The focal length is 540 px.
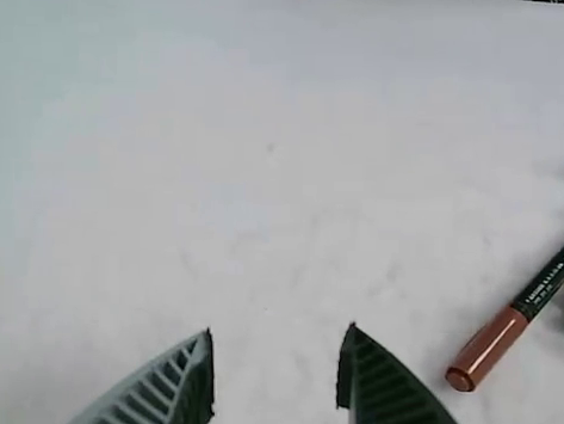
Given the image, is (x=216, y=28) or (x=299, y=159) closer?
(x=299, y=159)

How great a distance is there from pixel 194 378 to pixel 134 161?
188mm

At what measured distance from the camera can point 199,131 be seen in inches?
11.69

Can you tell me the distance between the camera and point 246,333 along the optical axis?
21.5 cm

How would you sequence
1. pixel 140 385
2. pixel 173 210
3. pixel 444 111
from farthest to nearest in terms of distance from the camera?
pixel 444 111 > pixel 173 210 > pixel 140 385

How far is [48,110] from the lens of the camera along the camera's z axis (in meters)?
0.298

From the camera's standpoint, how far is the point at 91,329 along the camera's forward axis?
21.1 centimetres

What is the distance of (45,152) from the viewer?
10.89 inches

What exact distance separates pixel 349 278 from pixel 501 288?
0.066 meters

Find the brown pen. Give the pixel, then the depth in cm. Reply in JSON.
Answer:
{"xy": [535, 297], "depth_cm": 22.5}

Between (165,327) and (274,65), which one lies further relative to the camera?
(274,65)

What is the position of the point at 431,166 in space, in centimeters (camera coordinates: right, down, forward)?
(7.8, -2.4, 29.1)

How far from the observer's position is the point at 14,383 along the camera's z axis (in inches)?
7.61

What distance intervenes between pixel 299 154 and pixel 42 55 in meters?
0.175

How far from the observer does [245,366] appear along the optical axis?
20.6 centimetres

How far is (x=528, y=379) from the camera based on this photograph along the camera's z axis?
0.213 meters

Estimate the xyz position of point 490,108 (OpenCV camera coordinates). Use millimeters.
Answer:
(121, -60, 327)

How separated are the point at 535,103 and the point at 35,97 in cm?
29.1
